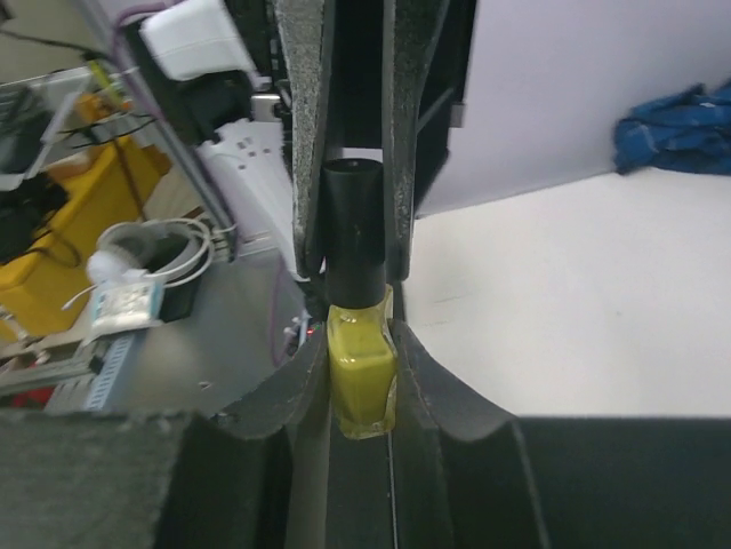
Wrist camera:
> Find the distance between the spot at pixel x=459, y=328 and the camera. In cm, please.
Looks like 61.8 cm.
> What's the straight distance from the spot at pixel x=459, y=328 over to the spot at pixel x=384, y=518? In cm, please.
They're about 26.2 cm apart.
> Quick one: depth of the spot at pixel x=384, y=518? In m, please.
The depth is 0.469 m.
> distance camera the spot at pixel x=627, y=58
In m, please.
0.696 m or so.
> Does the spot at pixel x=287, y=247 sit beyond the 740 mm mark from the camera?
nope
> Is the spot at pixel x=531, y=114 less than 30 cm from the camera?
nope
